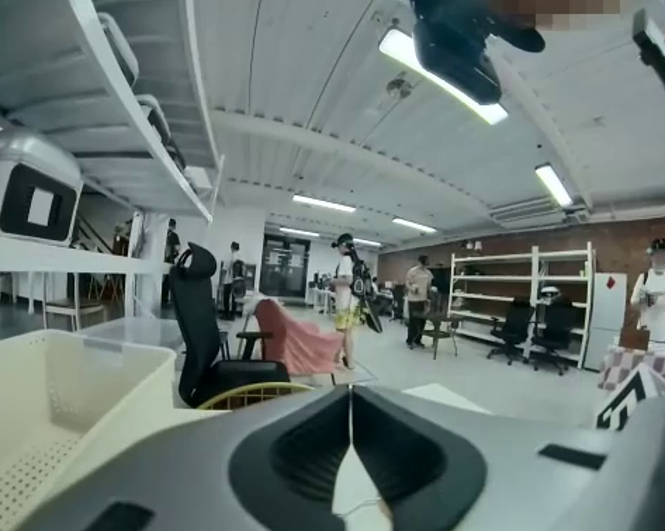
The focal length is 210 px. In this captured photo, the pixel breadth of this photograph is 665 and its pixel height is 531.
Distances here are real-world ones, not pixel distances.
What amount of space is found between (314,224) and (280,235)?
85.1 centimetres

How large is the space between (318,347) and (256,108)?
260.3cm

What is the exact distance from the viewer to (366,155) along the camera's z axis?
2.711 m

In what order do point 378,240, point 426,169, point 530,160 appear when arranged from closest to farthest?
1. point 530,160
2. point 426,169
3. point 378,240

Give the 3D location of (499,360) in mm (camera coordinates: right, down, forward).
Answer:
(2666, 1498, 2582)

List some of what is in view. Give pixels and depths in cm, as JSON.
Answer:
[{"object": "black chair", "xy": [204, 330], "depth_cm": 99.9}]

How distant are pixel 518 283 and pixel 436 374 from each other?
2.896 meters

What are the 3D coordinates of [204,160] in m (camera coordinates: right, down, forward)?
(-0.972, -0.799, 1.422)

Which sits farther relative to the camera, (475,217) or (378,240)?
(378,240)

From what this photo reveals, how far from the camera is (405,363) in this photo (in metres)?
2.592

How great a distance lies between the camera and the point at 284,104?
203.5 centimetres

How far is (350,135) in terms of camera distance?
2.472 m

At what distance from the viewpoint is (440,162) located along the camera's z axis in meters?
2.672

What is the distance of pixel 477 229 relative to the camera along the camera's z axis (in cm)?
440.1

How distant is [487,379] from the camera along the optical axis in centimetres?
196.5

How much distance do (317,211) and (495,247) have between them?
412.4 cm

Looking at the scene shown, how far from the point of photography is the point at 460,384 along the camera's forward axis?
75.76 inches

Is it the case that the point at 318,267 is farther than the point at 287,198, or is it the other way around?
the point at 318,267
